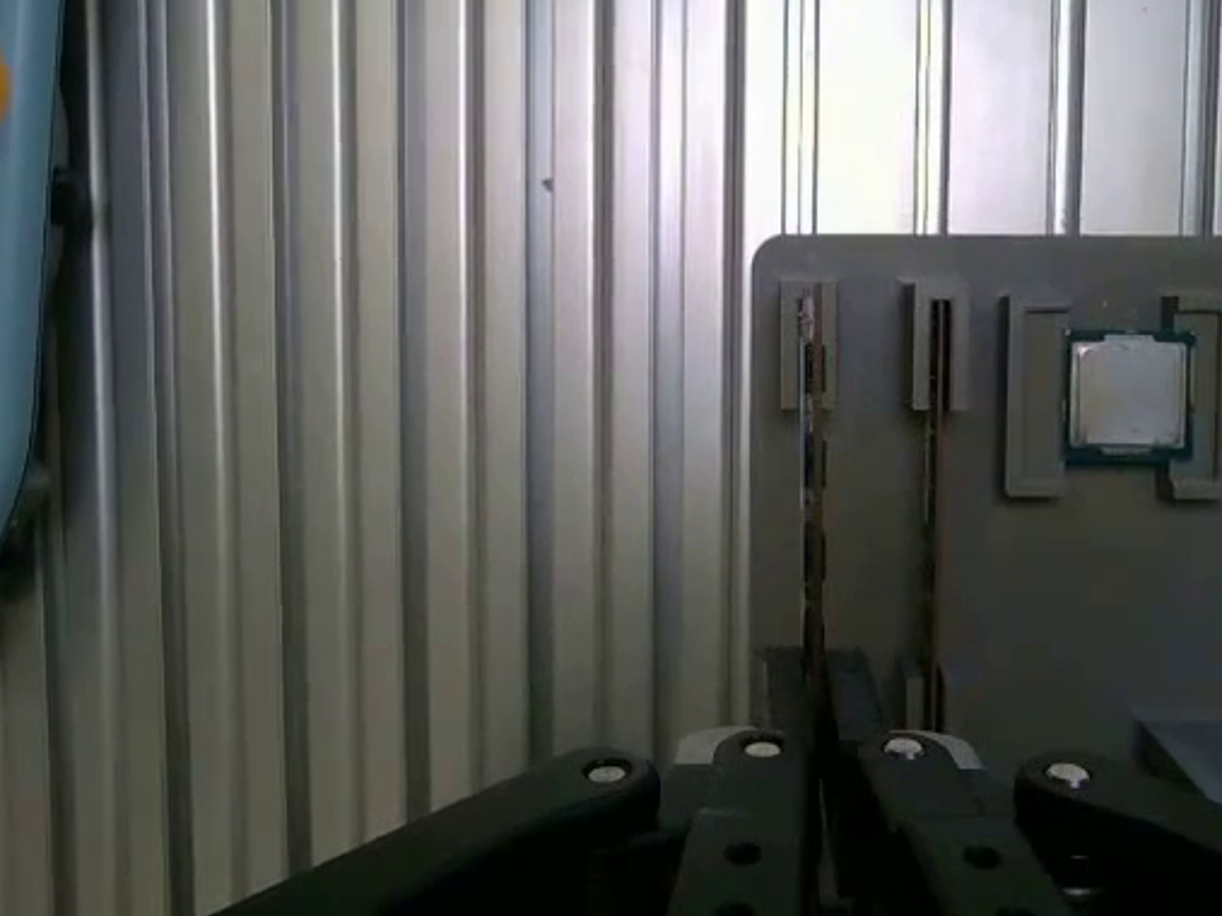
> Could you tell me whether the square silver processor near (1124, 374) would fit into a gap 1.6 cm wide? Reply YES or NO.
NO
